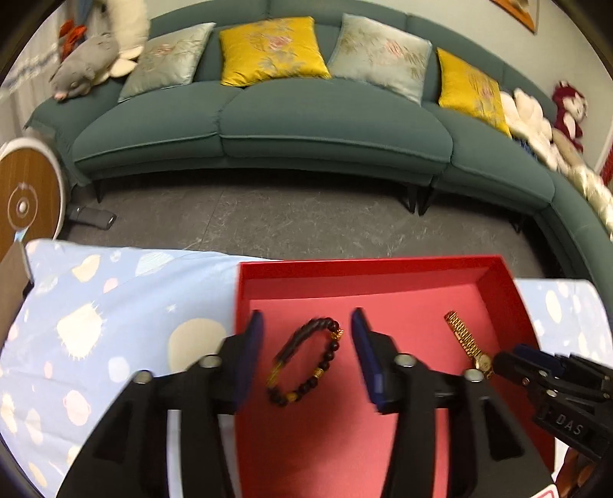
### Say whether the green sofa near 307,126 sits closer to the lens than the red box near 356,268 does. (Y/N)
N.

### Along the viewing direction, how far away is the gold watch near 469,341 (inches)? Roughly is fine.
7 inches.

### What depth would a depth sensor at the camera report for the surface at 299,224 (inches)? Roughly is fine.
31 inches.

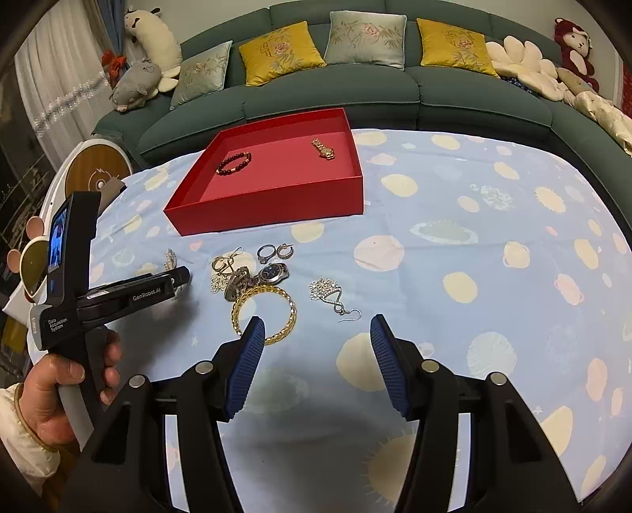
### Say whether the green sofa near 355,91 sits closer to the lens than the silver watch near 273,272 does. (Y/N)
N.

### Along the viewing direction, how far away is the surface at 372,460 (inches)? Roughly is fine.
5 inches.

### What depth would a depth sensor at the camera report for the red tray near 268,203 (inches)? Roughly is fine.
10 inches.

